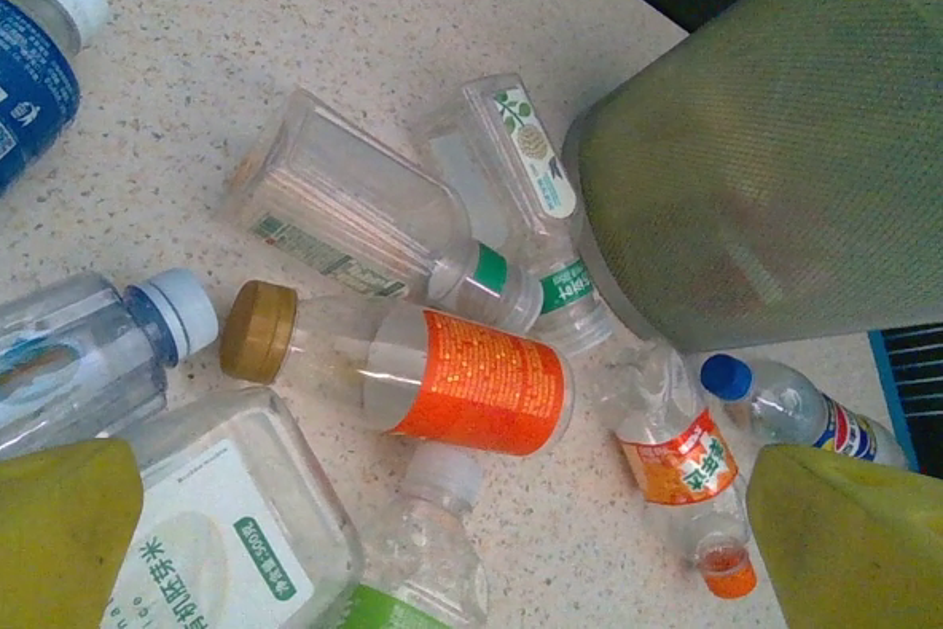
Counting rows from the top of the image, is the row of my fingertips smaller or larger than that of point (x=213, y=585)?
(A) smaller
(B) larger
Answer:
A
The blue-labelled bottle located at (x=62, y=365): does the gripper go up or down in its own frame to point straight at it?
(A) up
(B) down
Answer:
B
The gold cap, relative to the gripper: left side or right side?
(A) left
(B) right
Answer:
A
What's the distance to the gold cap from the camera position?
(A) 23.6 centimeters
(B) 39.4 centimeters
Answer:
A
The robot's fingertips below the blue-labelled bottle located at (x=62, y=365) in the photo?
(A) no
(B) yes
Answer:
B
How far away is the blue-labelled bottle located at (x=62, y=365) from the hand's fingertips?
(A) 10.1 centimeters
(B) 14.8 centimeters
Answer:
B
